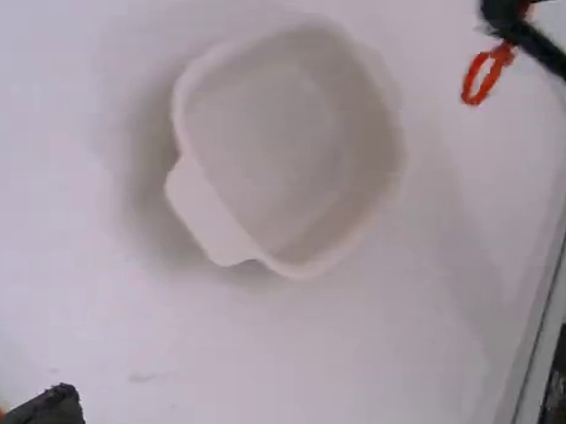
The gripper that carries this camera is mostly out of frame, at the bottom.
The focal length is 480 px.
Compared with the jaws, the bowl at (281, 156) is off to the left.
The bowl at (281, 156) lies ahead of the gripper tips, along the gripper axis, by 10 in.
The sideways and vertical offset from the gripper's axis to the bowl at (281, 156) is 1 in to the left and 1 in down.
